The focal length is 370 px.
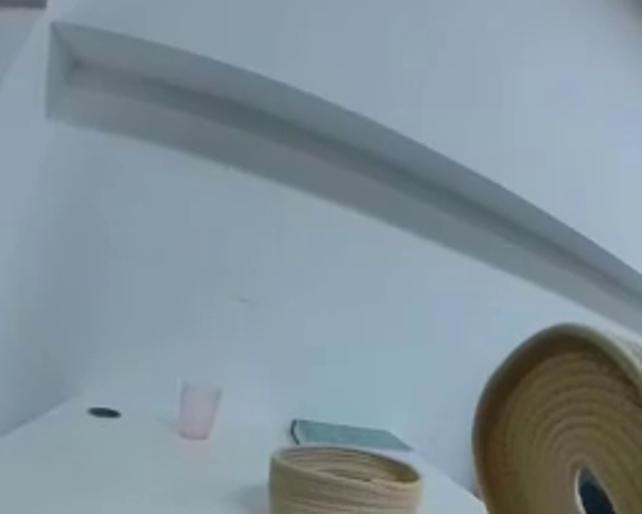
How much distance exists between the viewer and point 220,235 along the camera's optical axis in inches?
35.00

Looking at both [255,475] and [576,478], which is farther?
[255,475]

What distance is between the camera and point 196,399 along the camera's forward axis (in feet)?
2.237

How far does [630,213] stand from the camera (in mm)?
1015

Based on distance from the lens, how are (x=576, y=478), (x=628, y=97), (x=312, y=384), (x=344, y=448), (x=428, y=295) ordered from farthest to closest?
(x=628, y=97), (x=428, y=295), (x=312, y=384), (x=344, y=448), (x=576, y=478)

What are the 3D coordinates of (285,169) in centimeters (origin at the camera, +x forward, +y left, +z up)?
(94.3, 8.9, 21.2)

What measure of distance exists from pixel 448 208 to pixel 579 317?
0.636 metres

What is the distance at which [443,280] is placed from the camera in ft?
3.239

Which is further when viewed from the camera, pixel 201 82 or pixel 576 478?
pixel 201 82

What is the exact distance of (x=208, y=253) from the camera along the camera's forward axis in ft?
2.880

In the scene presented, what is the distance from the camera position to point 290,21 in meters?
0.831

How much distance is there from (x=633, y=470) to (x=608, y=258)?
1180 millimetres

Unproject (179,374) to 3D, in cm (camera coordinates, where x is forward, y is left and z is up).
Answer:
(82.2, 32.6, -24.8)

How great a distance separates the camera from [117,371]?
2.616 ft

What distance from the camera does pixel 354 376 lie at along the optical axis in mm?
897

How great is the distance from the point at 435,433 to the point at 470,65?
101.7cm

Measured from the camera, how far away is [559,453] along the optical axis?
0.169 meters

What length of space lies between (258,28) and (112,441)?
2.764 ft

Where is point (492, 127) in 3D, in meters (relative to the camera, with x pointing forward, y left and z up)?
(0.911, -0.427, 0.359)

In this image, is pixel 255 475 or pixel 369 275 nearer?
pixel 255 475

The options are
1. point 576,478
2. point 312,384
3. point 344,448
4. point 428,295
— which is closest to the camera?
point 576,478

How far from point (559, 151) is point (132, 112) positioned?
112.5cm

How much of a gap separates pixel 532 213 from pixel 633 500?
3.213 feet
